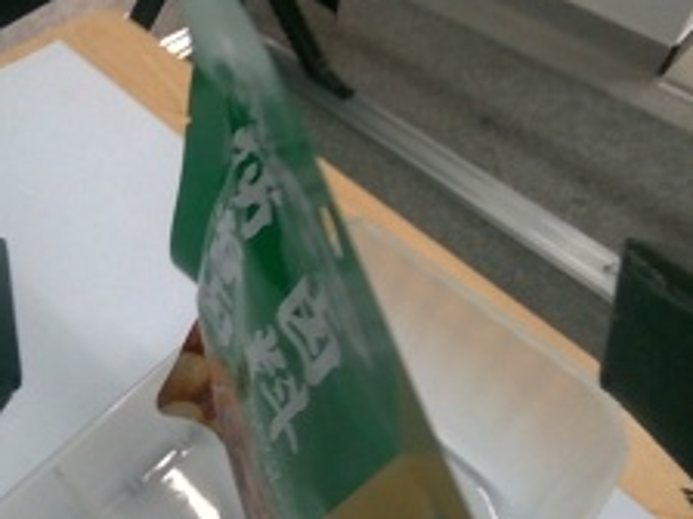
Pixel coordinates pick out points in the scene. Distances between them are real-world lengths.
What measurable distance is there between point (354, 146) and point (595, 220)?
46.6cm

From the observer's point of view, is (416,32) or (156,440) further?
(416,32)

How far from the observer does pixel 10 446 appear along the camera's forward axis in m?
0.287

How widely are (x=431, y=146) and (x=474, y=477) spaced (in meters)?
1.129

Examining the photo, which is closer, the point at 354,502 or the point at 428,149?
the point at 354,502

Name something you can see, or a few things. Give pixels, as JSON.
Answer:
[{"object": "clear plastic container", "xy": [533, 437]}]

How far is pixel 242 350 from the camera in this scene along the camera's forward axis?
0.162 metres

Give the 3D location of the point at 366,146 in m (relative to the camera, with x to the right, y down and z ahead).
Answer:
(0.036, -0.228, 1.365)

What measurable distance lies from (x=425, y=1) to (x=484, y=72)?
0.284m

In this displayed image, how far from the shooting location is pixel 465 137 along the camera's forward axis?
1.396 meters

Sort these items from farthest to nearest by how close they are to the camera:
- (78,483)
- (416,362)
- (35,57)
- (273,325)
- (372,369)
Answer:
(35,57)
(416,362)
(78,483)
(273,325)
(372,369)

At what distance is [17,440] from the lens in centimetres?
28.9

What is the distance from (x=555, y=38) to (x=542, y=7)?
84 millimetres

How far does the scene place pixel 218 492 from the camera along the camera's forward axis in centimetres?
28.5

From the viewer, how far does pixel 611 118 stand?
145.7 cm

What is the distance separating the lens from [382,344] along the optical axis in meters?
0.103

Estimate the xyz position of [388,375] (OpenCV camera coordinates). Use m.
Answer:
(0.006, 0.017, 0.104)

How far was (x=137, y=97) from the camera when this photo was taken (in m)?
0.435
